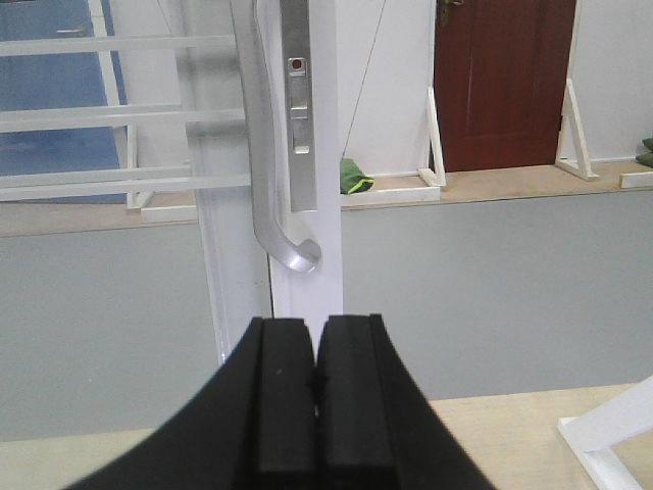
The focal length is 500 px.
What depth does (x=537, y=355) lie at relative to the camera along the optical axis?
158.3cm

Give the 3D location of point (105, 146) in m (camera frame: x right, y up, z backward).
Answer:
(-0.213, 0.076, -0.521)

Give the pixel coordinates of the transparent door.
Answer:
(307, 265)

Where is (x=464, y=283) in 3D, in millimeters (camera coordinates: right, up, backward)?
(603, -248, -2021)

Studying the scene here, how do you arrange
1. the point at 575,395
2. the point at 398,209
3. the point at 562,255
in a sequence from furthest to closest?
the point at 398,209 → the point at 562,255 → the point at 575,395

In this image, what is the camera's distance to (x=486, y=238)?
7.756ft

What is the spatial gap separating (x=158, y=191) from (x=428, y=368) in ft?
4.104

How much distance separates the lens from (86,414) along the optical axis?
143.5 centimetres

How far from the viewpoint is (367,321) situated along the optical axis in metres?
0.109

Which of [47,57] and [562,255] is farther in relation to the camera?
[562,255]

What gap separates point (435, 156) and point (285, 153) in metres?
2.481

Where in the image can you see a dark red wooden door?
(499, 82)

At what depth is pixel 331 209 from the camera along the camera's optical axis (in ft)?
1.748

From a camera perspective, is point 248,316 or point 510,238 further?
point 510,238

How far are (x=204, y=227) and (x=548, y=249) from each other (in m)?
2.038

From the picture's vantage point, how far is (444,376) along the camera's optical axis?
1513 mm

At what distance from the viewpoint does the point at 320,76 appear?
482 mm

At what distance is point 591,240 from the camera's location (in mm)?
2284

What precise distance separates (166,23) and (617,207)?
2.703 m
